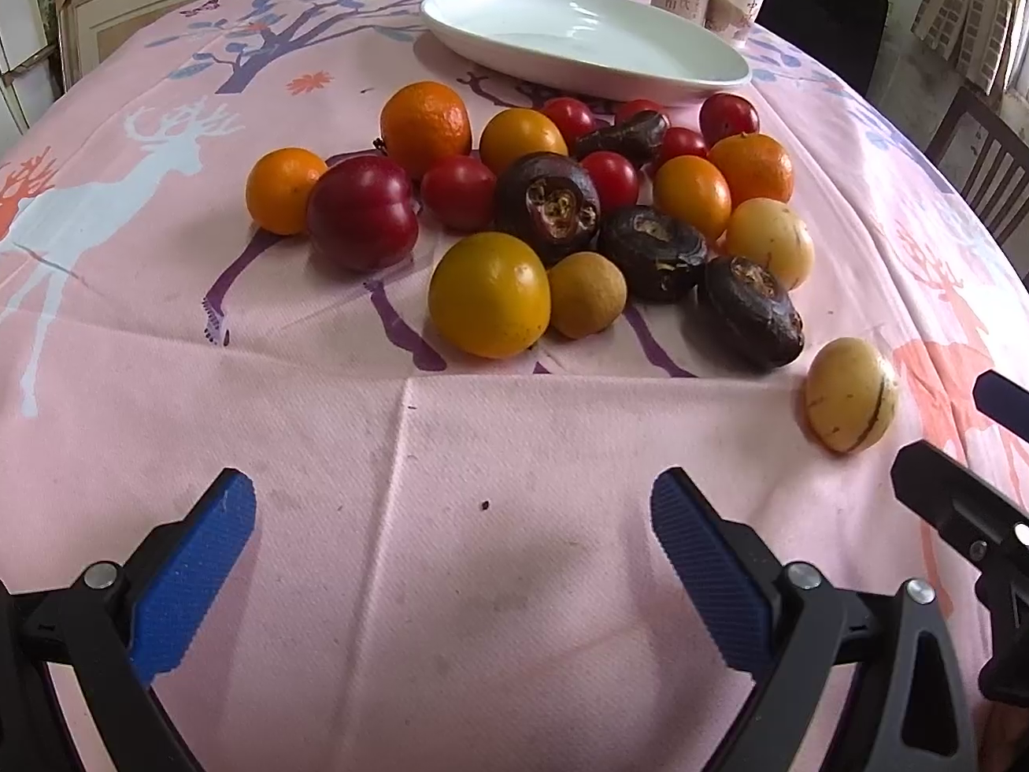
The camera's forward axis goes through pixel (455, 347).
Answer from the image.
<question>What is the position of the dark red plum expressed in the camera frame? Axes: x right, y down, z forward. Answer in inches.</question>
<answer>(-1.2, -1.7, 6.1)</answer>
